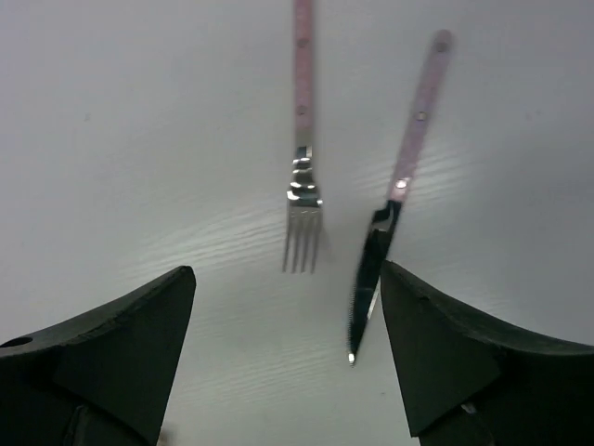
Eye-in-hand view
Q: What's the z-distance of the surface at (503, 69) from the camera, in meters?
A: 0.231 meters
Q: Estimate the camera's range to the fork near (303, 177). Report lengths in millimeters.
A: 261 millimeters
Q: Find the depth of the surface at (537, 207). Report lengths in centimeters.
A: 23.2 centimeters
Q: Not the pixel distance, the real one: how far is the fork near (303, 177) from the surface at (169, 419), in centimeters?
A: 21.9 centimeters
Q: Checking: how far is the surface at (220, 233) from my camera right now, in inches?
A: 10.9 inches
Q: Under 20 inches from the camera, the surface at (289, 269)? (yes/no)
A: Yes
